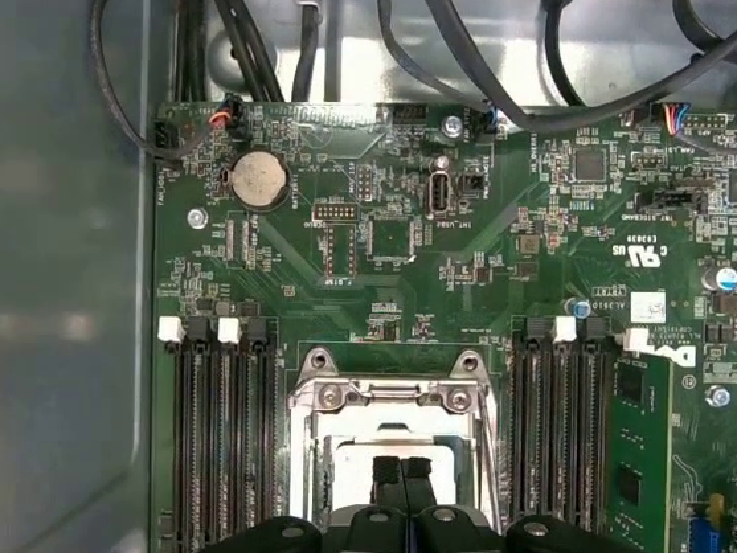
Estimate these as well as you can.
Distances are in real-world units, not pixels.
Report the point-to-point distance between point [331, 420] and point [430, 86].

125 mm.

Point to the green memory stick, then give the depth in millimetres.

[639, 443], 170 mm

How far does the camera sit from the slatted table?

I don't see any slatted table in this image.

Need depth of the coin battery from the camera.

190 mm.

